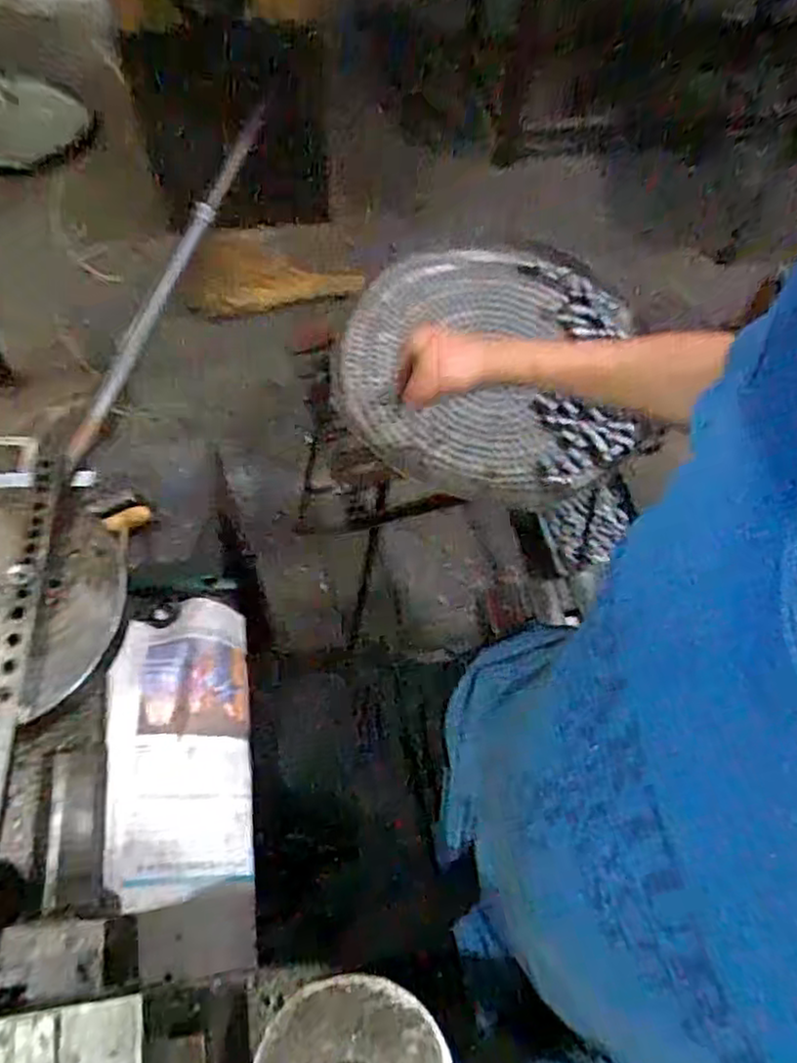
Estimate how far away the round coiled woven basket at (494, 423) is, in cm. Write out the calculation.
Endpoints: (345, 423), (640, 423)
Physical span ~ 35.7 cm
Span in pixels = 640 - 345 = 295 px
Focal length ~ 700 px
Depth = focal length * physical span / span in pixels = 700 * 35.7 / 295 = 84.7 cm
